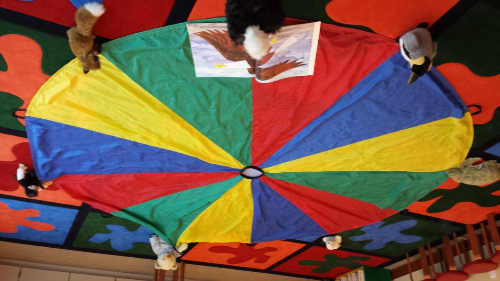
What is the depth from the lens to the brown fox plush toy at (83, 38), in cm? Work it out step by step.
Edges: (91, 2), (84, 73)
Actual size across the view ~ 29.6 cm
Size in pixels = sqrt((91 - 84)**2 + (73 - 2)**2) = 71 px
Focal length ~ 420 px
Distance from the camera = focal length * actual size / size in pixels = 420 * 29.6 / 71 = 175.1 cm
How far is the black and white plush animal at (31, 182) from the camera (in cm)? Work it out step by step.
Edges: (18, 163), (38, 194)
Actual size across the view ~ 21.0 cm
Size in pixels = sqrt((38 - 18)**2 + (194 - 163)**2) = 37 px
Distance from the camera = focal length * actual size / size in pixels = 420 * 21.0 / 37 = 238.4 cm
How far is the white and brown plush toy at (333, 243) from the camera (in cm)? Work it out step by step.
Edges: (322, 239), (342, 239)
Actual size across the view ~ 16.2 cm
Size in pixels = 342 - 322 = 20 px
Distance from the camera = focal length * actual size / size in pixels = 420 * 16.2 / 20 = 340.2 cm
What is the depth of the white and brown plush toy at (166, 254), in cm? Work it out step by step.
Edges: (150, 244), (188, 244)
Actual size across the view ~ 29.7 cm
Size in pixels = 188 - 150 = 38 px
Distance from the camera = focal length * actual size / size in pixels = 420 * 29.7 / 38 = 328.3 cm
